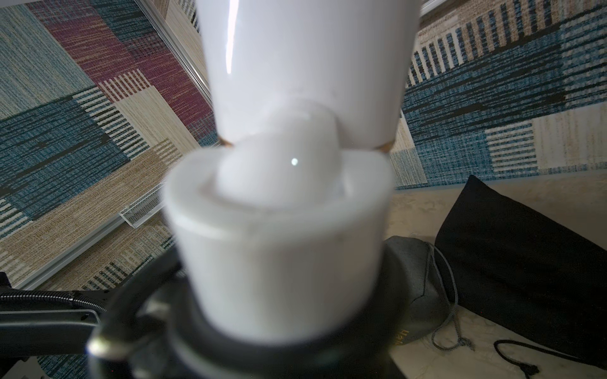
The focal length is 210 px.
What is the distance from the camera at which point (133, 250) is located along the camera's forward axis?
2.242 ft

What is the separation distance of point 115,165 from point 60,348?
57.1 cm

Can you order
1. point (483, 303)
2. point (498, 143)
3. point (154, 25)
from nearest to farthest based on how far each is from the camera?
point (483, 303) → point (498, 143) → point (154, 25)

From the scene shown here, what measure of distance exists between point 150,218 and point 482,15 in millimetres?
971

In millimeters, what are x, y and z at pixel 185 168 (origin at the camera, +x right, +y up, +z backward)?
(-35, 5, -64)

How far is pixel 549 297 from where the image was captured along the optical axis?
0.835 ft

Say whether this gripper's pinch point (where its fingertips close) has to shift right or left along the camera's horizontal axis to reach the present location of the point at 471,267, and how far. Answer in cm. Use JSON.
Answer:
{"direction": "right", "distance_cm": 25.8}

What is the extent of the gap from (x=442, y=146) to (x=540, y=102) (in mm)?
174

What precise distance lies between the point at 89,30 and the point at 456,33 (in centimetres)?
99.2

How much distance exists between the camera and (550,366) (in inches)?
10.01

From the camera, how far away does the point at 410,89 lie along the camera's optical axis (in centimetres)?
49.7

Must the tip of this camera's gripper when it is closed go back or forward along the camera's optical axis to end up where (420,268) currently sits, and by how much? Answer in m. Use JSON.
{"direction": "forward", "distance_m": 0.271}

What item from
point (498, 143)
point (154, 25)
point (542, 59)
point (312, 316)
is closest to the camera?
point (312, 316)

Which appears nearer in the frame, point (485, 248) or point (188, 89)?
point (485, 248)

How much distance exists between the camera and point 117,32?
69.9 centimetres

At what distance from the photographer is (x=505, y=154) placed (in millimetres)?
470

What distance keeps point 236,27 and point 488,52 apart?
0.534 metres

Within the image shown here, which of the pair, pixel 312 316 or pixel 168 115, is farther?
pixel 168 115

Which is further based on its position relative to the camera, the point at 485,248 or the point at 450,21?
the point at 450,21

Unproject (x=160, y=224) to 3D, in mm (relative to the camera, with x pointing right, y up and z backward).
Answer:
(-486, -118, -738)

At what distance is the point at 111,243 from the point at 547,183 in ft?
3.590

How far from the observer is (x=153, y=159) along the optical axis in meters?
0.742

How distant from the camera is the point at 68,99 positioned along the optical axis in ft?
2.005

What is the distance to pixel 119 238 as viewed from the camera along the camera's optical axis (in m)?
0.663

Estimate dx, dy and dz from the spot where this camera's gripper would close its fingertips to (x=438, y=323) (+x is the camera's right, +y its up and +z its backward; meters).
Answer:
(0.205, -0.138, -0.221)

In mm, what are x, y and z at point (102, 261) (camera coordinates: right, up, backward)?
(-589, -206, -632)

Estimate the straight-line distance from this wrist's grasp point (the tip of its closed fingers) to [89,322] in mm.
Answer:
310
